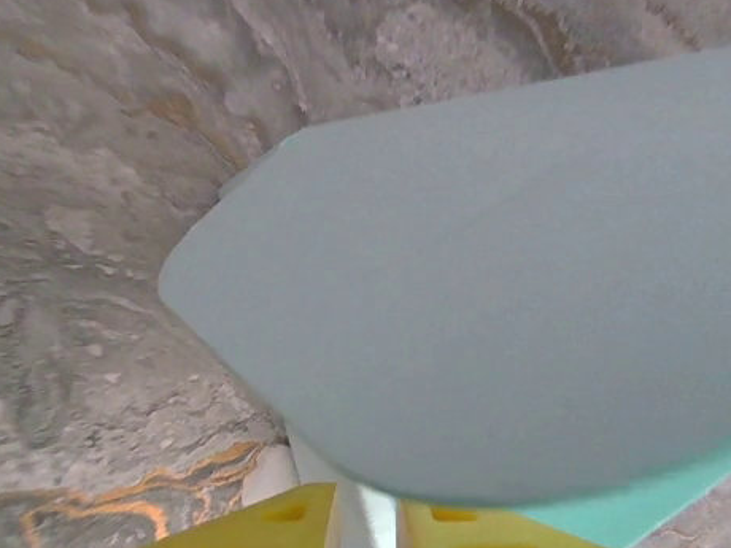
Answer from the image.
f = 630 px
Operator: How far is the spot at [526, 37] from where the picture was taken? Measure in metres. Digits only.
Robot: 0.189
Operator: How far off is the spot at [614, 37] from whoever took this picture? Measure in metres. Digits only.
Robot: 0.208
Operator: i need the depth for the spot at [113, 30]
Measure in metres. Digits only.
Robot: 0.132
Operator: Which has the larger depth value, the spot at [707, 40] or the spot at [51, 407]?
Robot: spot at [707, 40]
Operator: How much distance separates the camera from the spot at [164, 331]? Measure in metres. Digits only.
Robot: 0.137
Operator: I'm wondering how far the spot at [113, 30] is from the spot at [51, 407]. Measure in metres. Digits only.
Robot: 0.080
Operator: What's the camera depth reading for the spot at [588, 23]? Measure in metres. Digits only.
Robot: 0.202
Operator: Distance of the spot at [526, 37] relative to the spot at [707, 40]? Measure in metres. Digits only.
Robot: 0.091
